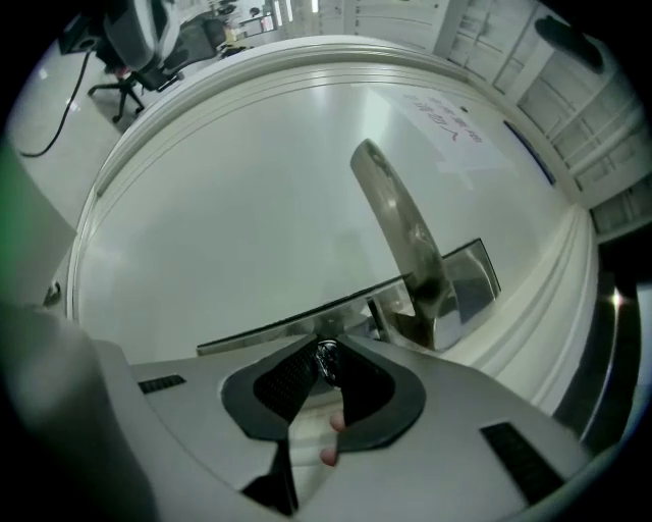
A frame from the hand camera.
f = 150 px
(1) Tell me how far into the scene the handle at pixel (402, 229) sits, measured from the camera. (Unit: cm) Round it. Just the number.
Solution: 7
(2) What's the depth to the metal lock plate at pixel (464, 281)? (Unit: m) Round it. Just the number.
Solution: 0.12
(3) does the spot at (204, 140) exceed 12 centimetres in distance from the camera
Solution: yep
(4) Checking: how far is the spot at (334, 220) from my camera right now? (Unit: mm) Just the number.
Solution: 149
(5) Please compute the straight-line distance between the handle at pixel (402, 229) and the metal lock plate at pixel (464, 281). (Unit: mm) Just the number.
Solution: 117
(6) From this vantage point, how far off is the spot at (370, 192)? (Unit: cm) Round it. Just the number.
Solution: 9
